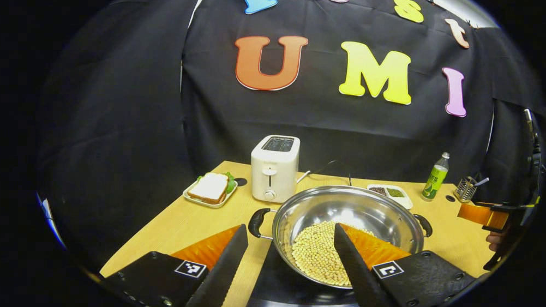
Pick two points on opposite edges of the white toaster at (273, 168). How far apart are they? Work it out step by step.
Real span ≈ 11.3 cm
Endpoints: (251, 167), (297, 170)
Span in the image = √((297 - 251)² + (170 - 167)²) = 46 px
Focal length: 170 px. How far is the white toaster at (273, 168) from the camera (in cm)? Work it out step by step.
Depth = focal length · real span / span in the image = 170 · 11.3 / 46 = 41.8 cm
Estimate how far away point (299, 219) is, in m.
0.312
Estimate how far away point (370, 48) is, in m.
0.552
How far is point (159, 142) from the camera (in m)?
0.542
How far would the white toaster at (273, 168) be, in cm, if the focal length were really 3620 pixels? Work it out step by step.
Depth = focal length · real span / span in the image = 3620 · 11.3 / 46 = 889.3 cm
